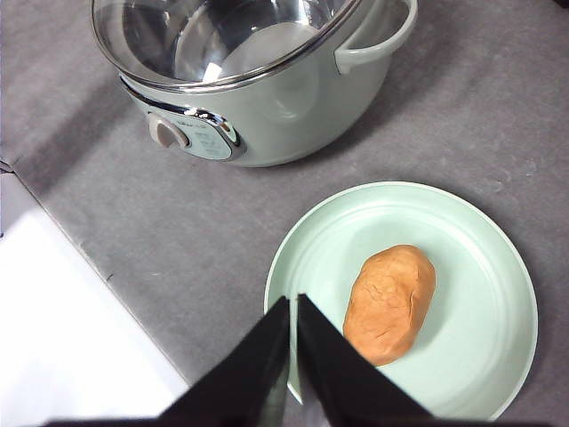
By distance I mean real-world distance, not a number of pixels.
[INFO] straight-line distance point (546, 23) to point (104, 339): 0.515 m
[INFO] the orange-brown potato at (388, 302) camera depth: 0.276 m
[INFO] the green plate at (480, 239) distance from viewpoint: 0.316 m
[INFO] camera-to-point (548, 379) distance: 0.286 m
